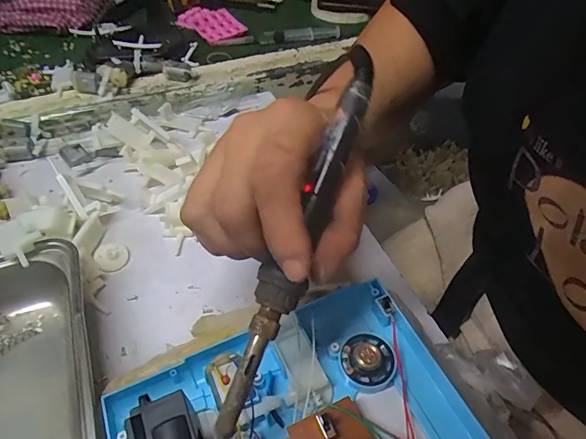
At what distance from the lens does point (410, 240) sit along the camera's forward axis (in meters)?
0.43

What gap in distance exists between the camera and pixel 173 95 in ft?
1.50

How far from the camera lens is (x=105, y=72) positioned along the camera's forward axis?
1.482 feet

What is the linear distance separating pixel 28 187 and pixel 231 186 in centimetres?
27.4

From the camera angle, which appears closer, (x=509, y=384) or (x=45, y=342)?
(x=509, y=384)

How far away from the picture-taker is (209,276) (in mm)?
316

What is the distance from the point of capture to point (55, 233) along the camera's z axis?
12.03 inches

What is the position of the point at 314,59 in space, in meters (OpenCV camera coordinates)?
(0.025, -0.189, 0.505)

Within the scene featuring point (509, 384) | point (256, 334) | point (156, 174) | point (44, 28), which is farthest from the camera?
point (44, 28)

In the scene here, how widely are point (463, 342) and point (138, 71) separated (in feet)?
1.39

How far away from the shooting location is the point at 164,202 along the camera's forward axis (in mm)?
345

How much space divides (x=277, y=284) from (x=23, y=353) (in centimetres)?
19.3

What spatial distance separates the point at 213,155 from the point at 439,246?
25.9 centimetres

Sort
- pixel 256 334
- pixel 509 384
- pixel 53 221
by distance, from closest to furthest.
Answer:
pixel 256 334 < pixel 509 384 < pixel 53 221

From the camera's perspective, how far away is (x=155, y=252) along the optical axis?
0.33 m

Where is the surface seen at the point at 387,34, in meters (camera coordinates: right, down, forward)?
(0.078, -0.153, 0.354)

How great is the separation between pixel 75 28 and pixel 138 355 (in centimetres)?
49.2

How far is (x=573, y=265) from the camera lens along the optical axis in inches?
8.54

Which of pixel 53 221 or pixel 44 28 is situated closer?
pixel 53 221

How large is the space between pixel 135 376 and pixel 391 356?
5.45 inches

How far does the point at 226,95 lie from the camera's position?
1.516 ft

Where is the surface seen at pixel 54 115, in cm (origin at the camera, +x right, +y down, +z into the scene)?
(-23.6, -10.3, 42.2)

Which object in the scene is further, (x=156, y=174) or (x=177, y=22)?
(x=177, y=22)
